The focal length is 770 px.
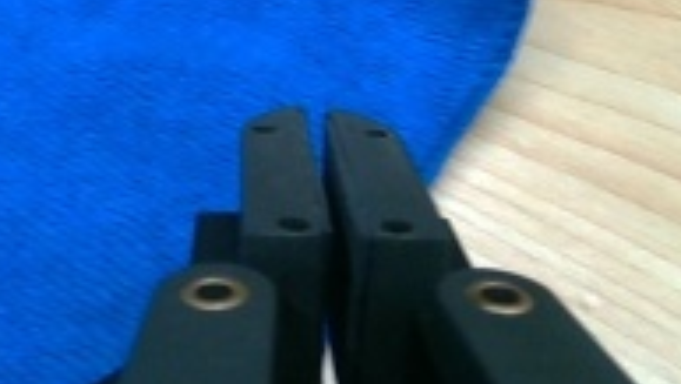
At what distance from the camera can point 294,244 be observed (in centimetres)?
7.8

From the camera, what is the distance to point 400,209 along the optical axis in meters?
0.083

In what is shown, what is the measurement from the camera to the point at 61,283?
0.128 meters

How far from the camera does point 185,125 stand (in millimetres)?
148

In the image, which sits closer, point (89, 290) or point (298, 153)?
point (298, 153)

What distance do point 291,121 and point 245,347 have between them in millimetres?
48

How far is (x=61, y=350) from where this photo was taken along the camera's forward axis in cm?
12.3

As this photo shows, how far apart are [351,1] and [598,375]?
0.120 metres

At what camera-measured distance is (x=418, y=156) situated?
0.149m

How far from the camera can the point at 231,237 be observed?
3.52 inches

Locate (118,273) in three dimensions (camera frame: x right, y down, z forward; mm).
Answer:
(-39, 14, 131)

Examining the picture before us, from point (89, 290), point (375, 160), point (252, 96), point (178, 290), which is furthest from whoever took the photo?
point (252, 96)

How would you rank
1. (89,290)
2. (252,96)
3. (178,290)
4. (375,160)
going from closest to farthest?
1. (178,290)
2. (375,160)
3. (89,290)
4. (252,96)

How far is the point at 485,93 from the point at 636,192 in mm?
34

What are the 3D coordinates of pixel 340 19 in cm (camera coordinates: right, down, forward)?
(0.0, -3.7, 16.5)

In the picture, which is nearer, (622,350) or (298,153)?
(298,153)

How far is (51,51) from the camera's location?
0.153 metres

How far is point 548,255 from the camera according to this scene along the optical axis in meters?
0.143

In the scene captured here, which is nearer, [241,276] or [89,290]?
[241,276]

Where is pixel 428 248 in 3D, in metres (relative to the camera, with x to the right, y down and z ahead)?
(0.008, 0.006, 0.078)

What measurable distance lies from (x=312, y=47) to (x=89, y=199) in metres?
0.056

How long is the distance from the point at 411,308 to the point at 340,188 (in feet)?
0.057

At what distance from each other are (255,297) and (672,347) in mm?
92
